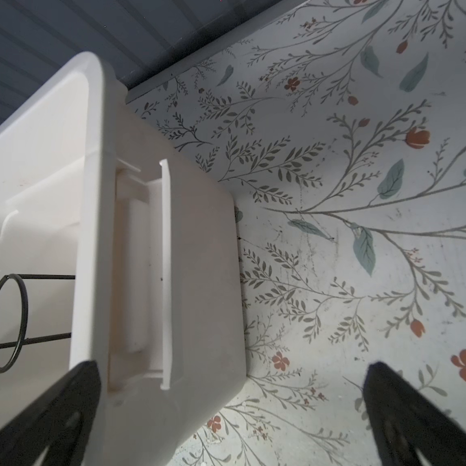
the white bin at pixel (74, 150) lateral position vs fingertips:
128 mm left.
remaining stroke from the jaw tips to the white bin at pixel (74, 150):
167 mm.
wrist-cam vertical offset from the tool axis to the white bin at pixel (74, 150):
34 mm up.
